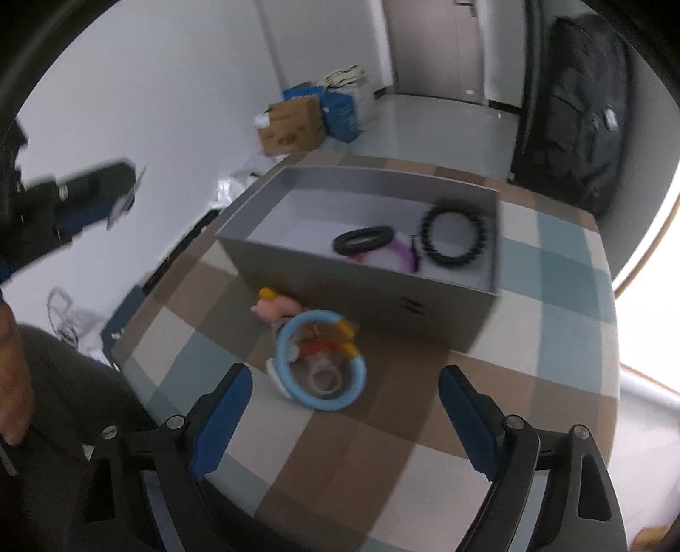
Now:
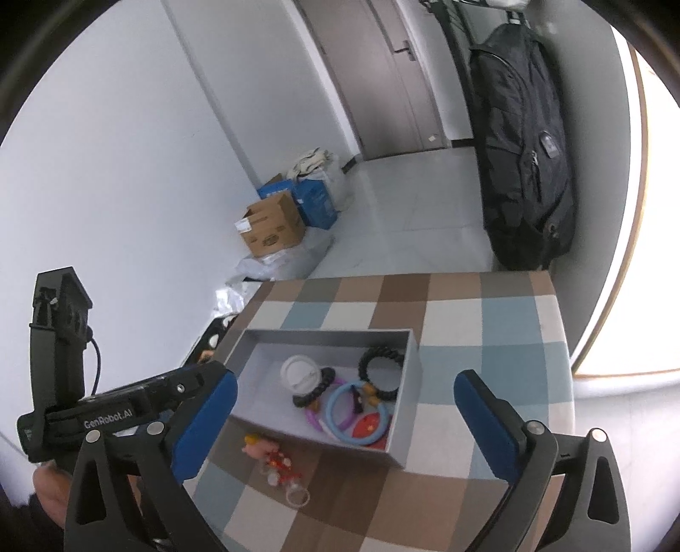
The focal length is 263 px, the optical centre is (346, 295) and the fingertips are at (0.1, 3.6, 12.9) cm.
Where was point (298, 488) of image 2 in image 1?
[327, 366]
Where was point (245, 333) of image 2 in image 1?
[280, 173]
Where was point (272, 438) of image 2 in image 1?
[294, 294]
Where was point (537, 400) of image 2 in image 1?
[590, 312]
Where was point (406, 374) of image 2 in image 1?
[501, 226]
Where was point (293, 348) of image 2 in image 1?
[338, 196]
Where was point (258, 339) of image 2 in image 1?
[294, 184]
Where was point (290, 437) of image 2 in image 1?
[335, 264]
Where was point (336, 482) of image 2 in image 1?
[381, 361]
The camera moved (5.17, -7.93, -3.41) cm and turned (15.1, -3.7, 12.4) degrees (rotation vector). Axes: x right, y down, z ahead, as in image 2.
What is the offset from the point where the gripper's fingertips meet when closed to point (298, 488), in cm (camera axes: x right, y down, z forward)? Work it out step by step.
Same point in image 1: (327, 366)
Lens distortion: too large to triangulate
Depth by eye ≈ 17.8 cm
Right of the camera ≈ -4.1 cm
Down from the camera ≈ 16.6 cm
From the fingertips = (right, down, depth) − fingertips = (-4.1, 16.6, 17.8) − (0.1, 3.6, 12.9) = (-4.2, 13.0, 4.9) cm
Between the fingers? no
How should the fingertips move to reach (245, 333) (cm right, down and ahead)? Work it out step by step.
Same point in image 1: (280, 173)
Lens distortion: too large to triangulate
Depth by eye ≈ 26.5 cm
Right of the camera ≈ -10.9 cm
Down from the camera ≈ 4.1 cm
From the fingertips = (right, down, depth) − fingertips = (-10.9, 4.1, 26.5) − (0.1, 3.6, 12.9) = (-11.0, 0.5, 13.6) cm
Between the fingers? no
